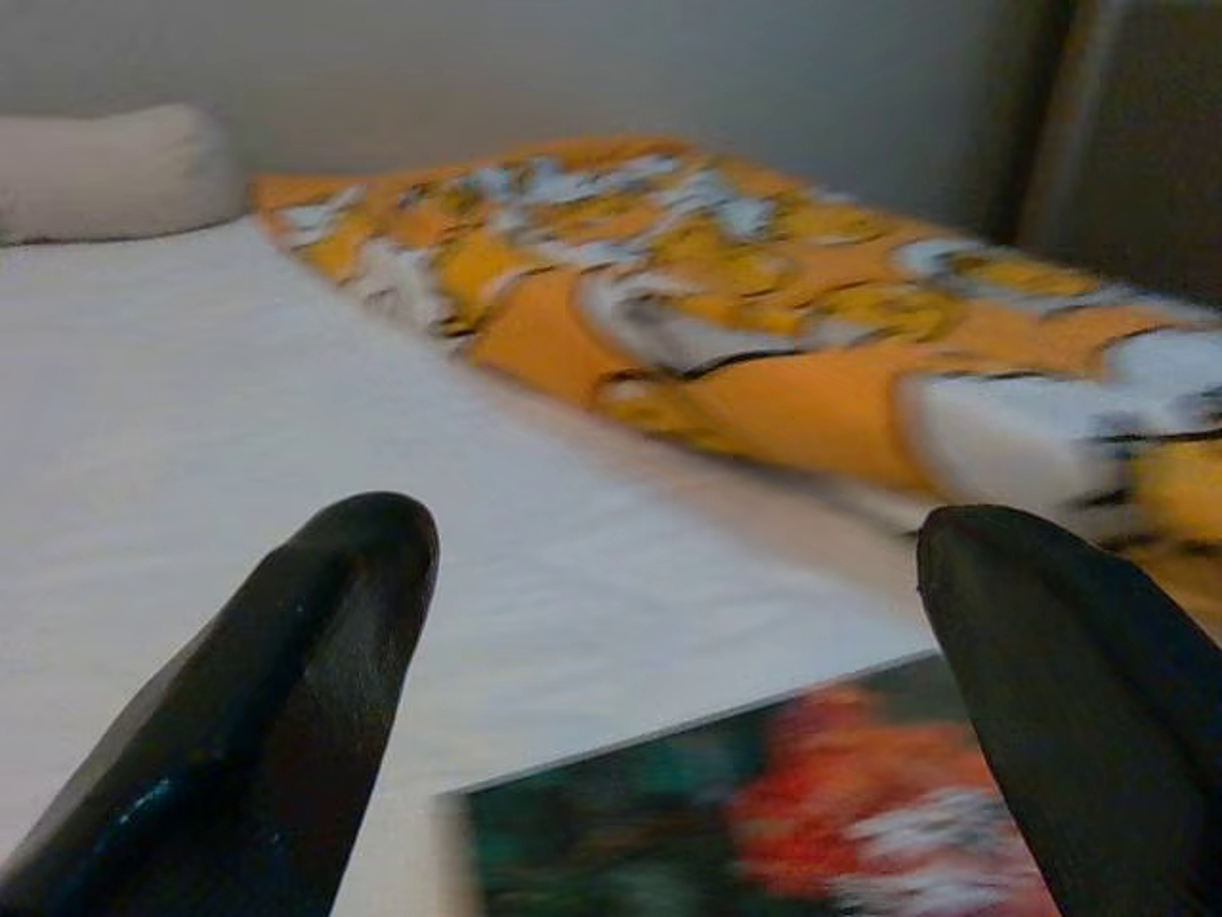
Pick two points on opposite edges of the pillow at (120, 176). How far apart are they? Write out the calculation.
Actual size ≈ 14.0 cm
Edges: (116, 116), (125, 238)
Apparent size = √((125 − 116)² + (238 − 116)²) = 122 px
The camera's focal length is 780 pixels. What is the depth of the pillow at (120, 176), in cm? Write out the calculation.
Distance = focal length × actual size ÷ apparent size = 780 × 14.0 ÷ 122 = 89.5 cm
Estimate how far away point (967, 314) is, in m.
0.586
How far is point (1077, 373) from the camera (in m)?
0.493
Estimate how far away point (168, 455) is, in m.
0.482
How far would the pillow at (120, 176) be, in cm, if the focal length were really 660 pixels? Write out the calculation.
Distance = focal length × actual size ÷ apparent size = 660 × 14.0 ÷ 122 = 75.7 cm
